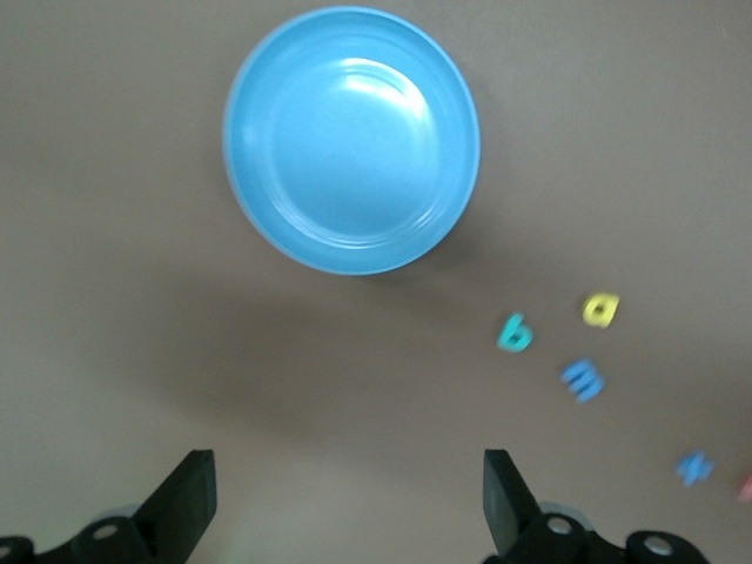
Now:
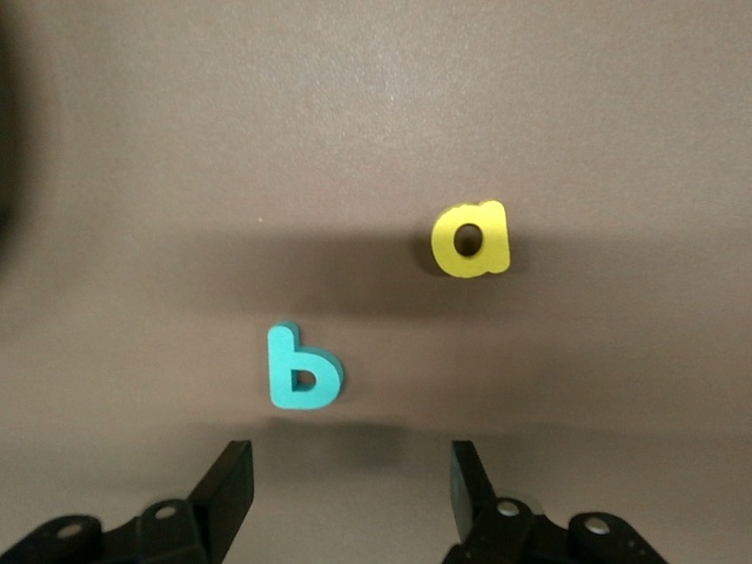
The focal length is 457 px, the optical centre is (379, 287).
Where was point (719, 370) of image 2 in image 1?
[667, 380]
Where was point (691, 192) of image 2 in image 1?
[685, 314]
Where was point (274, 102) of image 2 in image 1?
[552, 233]
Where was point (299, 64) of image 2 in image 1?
[568, 223]
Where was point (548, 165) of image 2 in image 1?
[639, 288]
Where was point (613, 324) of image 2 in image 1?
[637, 351]
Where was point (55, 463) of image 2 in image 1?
[393, 333]
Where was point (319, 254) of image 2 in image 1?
[541, 290]
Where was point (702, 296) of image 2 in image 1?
[672, 352]
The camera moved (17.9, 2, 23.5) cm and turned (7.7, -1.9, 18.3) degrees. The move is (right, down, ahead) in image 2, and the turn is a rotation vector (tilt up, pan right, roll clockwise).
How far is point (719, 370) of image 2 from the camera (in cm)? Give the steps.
Match in image 1: (667, 380)
Lens distortion: small
Without the rotation = (667, 380) rotated by (-7.7, 1.9, -18.3) degrees = (721, 344)
Parallax in y = 344 - 370 = -26 px
Pixels from centre = 344 - 287 = 57 px
Depth = (focal length * move down - pixels from centre * move ahead) / parallax = (457 * 2 - 57 * 23.5) / (-26) = (914 - 1339.5) / (-26) = -425.5 / (-26) = 16.4 cm
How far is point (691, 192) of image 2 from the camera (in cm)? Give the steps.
Match in image 1: (685, 314)
Lens distortion: small
Without the rotation = (685, 314) rotated by (-7.7, 1.9, -18.3) degrees = (711, 273)
Parallax in y = 273 - 192 = 81 px
Pixels from centre = 273 - 287 = -14 px
Depth = (focal length * move down - pixels from centre * move ahead) / parallax = (457 * 2 - (-14) * 23.5) / 81 = (914 - (-329)) / 81 = 1243 / 81 = 15.3 cm
